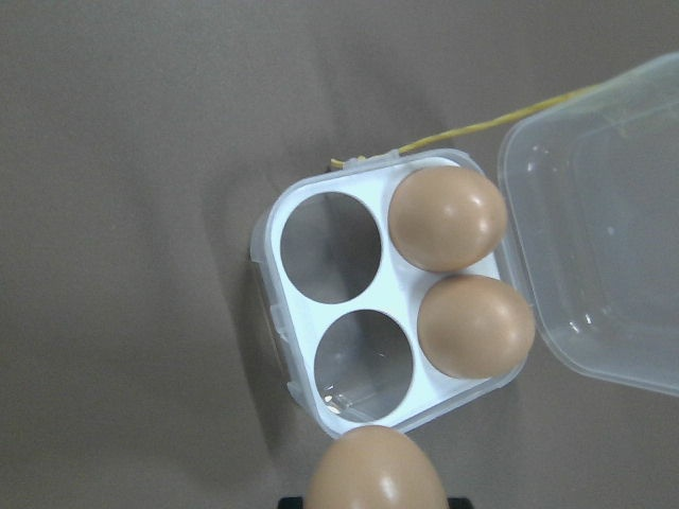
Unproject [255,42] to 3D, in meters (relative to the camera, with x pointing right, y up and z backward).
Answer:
(-0.036, 0.092, -0.211)

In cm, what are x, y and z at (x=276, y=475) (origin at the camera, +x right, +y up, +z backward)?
(-2.6, -9.0, -20.2)

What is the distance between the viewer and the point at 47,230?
177 mm

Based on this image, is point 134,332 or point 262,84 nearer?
point 134,332

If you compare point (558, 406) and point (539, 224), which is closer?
point (539, 224)

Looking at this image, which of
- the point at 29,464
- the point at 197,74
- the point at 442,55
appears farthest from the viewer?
the point at 442,55

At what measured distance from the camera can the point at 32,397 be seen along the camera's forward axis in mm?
171

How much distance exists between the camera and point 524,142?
0.198 meters

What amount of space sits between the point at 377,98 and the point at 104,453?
187 mm

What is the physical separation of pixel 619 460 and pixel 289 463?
0.643 feet

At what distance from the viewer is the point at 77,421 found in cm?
17.6

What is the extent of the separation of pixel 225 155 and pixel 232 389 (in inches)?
3.75

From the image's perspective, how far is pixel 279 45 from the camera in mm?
215

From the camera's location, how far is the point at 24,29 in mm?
178

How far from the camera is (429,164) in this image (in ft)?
0.664

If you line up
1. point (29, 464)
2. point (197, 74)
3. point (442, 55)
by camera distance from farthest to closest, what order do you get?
point (442, 55), point (197, 74), point (29, 464)

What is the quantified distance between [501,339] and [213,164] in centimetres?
13.1

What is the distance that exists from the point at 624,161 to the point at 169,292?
181mm

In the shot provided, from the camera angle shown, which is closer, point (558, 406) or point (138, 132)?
point (138, 132)

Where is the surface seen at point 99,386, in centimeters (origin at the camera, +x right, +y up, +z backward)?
(-8.8, -4.7, -18.0)

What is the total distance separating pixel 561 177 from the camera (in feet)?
0.657

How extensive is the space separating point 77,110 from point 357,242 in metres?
0.121

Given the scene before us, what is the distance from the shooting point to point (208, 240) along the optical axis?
19.8 cm
